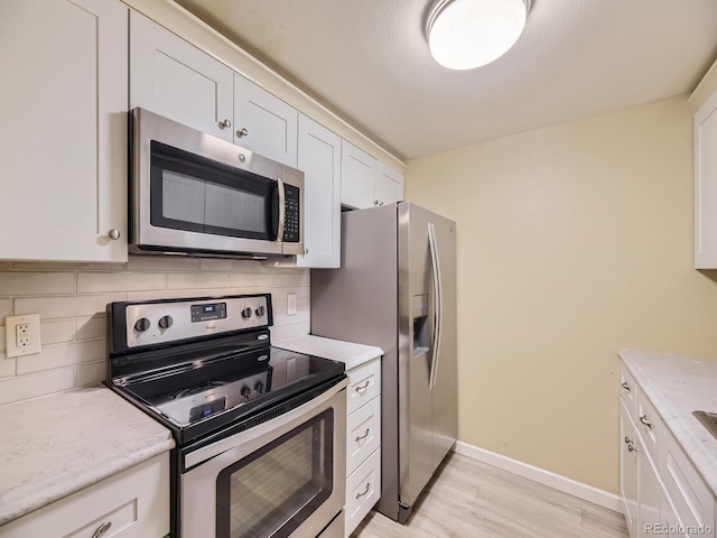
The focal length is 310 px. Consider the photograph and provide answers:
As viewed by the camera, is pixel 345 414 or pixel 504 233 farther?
pixel 504 233

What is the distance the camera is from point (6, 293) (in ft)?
3.24

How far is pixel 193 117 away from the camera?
1.16 metres

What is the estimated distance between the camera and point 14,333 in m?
0.99

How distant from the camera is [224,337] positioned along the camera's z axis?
58.1 inches

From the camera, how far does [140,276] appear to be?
129cm

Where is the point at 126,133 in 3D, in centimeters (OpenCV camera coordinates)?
(-74, -43, 98)

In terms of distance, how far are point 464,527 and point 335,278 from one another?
1.57 meters

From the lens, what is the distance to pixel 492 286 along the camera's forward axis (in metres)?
2.26

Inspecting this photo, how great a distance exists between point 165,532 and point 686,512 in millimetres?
1414

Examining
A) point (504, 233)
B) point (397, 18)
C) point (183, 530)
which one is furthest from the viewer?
point (504, 233)

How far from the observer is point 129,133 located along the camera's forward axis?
0.98 m

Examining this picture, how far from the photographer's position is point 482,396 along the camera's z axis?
229 centimetres

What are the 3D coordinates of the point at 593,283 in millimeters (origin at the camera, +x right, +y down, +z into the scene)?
(1468, 88, 1912)

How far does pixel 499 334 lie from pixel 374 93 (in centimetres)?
181

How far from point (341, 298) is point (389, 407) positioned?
0.69 meters

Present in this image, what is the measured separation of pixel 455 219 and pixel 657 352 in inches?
56.9

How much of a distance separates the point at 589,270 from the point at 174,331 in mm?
2332

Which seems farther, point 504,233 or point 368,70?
point 504,233

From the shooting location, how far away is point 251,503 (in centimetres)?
103

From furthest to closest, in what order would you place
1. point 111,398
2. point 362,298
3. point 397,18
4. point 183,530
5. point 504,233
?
1. point 504,233
2. point 362,298
3. point 397,18
4. point 111,398
5. point 183,530

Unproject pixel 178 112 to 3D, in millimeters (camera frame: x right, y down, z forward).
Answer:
(-656, -570, 1115)

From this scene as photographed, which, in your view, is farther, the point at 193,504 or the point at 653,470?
the point at 653,470
